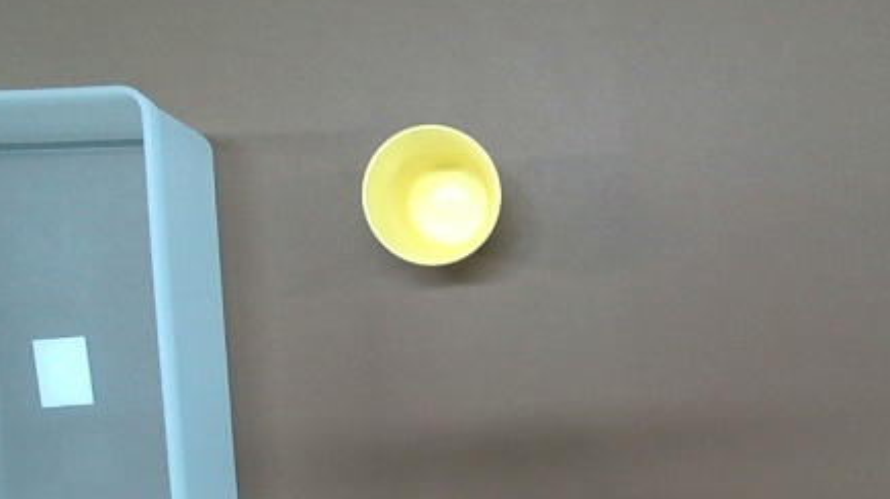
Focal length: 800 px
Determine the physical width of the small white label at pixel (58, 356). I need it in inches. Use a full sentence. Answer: The physical width of the small white label at pixel (58, 356) comes out to 1.4in.
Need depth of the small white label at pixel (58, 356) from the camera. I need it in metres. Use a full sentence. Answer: Along the camera's viewing axis, the small white label at pixel (58, 356) is 0.524m out.
